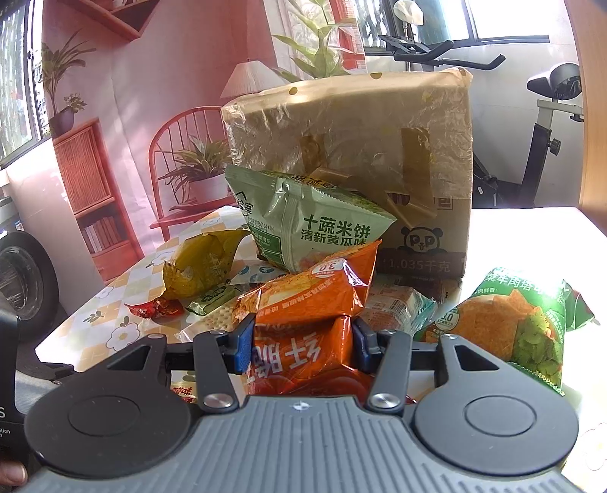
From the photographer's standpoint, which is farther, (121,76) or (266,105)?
(121,76)

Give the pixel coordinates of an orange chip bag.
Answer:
[303,352]

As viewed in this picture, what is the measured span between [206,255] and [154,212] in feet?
2.279

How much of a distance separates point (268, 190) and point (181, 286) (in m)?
0.173

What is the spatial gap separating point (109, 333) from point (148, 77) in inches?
32.05

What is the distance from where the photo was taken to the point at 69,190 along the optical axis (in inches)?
28.26

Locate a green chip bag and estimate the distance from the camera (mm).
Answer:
(508,325), 142 mm

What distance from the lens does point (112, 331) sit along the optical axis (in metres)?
0.325

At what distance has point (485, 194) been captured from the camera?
0.790m

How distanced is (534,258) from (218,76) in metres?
0.978

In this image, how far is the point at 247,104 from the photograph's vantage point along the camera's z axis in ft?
0.995

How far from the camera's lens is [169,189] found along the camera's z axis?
88.3 cm

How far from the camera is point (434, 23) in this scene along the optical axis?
3.661 ft

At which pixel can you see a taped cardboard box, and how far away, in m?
[360, 144], 0.268 m

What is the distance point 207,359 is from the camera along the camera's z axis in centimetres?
7.4

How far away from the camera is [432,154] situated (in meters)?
0.240

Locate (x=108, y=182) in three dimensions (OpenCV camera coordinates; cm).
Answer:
(-64.4, -22.6, 77.3)

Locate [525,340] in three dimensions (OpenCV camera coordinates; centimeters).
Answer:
(14.1, 5.7, 12.9)

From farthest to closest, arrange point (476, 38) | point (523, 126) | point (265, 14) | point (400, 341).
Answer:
point (476, 38) → point (523, 126) → point (265, 14) → point (400, 341)
